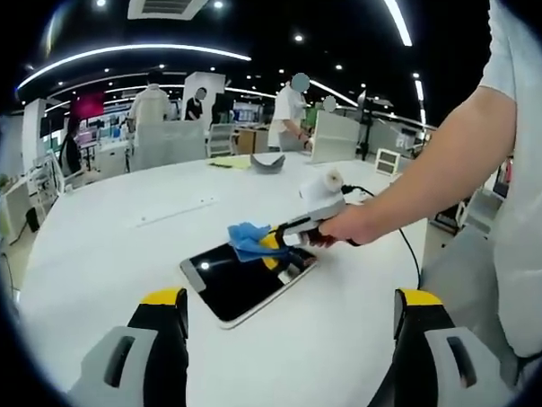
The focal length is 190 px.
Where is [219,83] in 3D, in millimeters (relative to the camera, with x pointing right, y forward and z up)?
(-1666, 4892, 3696)

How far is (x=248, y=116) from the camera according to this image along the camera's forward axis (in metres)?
5.528

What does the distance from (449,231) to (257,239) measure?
11.039ft

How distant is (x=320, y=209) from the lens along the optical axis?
0.998 ft

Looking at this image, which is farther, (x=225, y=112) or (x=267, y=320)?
(x=225, y=112)

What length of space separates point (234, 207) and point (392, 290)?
1.532 ft

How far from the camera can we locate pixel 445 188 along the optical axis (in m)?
0.162

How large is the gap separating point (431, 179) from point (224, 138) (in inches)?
126.81

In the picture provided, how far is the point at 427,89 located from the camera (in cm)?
278.1

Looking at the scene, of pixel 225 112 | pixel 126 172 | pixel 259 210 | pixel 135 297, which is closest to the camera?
pixel 135 297

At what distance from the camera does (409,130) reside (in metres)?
4.491

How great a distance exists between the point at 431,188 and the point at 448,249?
0.282 m

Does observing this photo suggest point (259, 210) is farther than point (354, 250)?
Yes

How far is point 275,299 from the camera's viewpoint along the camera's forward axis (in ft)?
0.912

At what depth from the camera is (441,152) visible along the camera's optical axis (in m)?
0.155

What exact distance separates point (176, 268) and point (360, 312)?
0.334 m

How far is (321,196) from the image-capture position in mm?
301

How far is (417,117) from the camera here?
4.306 metres

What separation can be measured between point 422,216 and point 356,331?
19.5 centimetres

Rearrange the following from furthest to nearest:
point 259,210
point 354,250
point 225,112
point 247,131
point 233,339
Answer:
point 247,131, point 225,112, point 259,210, point 354,250, point 233,339

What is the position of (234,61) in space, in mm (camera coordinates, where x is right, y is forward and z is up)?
(-1082, 4085, 3859)

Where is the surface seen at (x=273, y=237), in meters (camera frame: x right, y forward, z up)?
(0.004, 0.368, -0.066)

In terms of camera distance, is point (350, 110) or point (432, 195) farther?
point (350, 110)
